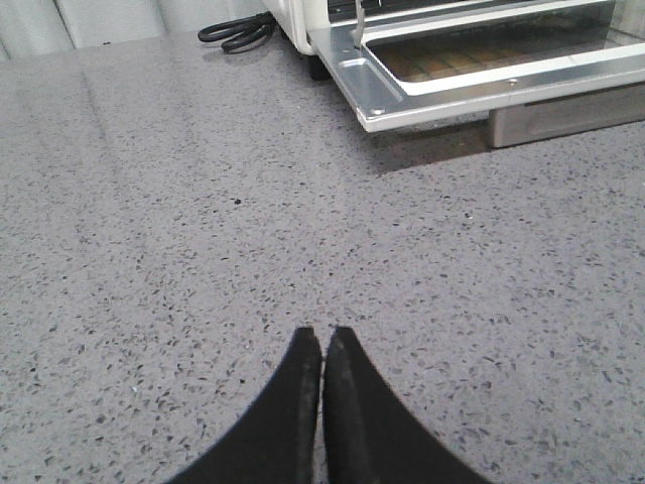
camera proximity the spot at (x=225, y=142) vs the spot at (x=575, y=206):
The spot at (x=575, y=206)
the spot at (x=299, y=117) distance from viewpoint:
14in
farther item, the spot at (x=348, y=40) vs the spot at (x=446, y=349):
The spot at (x=348, y=40)
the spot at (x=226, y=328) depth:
8in
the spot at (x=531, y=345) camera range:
7in
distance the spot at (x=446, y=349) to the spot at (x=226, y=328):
3in
